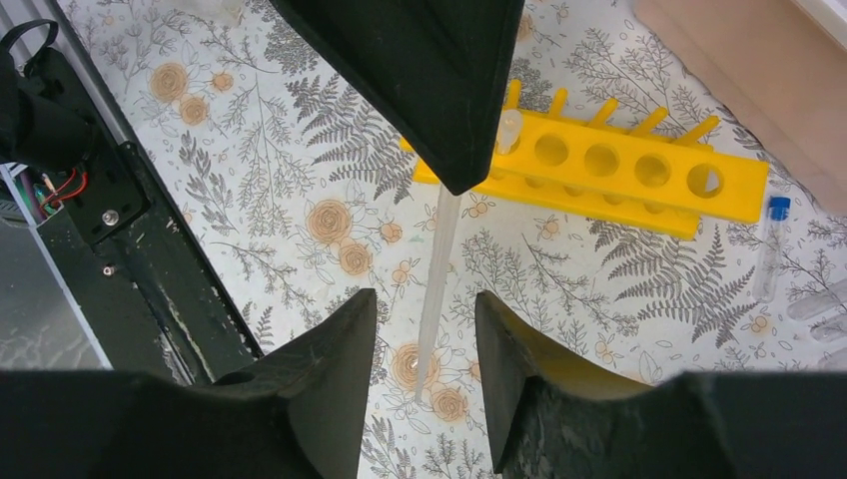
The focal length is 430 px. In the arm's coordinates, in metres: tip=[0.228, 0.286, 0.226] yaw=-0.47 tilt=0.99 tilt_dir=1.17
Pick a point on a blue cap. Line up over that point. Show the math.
Blue cap: pixel (780, 204)
Going straight down, the gripper lands at: (459, 293)
Gap right in the image ≈ 0.253 m
Gap up in the image ≈ 0.067 m
Image right, in the arm's axes = (cos(yaw), sin(yaw)) = (cos(-0.47), sin(-0.47)) = (0.892, -0.453)
Image up, in the arm's axes = (-sin(yaw), cos(yaw)) = (0.453, 0.892)
Move = gap right · image right + gap up · image up = 0.253 · (0.892, -0.453) + 0.067 · (0.453, 0.892) = (0.256, -0.055) m
New position = tip + move = (0.228, 0.286) + (0.256, -0.055) = (0.484, 0.231) m
Distance to move = √(0.256² + (-0.055)²) = 0.262 m
Lined up before the move (within 0.02 m)? 0.262 ≥ 0.02, so no
